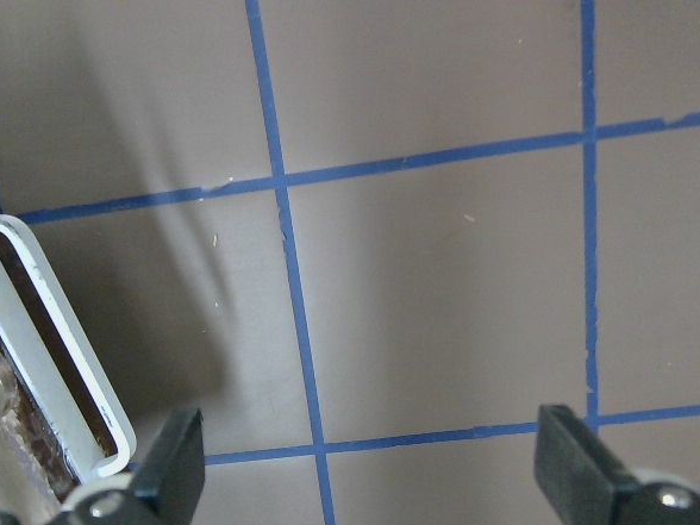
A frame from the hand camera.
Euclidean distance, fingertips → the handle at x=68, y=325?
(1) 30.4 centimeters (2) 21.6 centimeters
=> 2
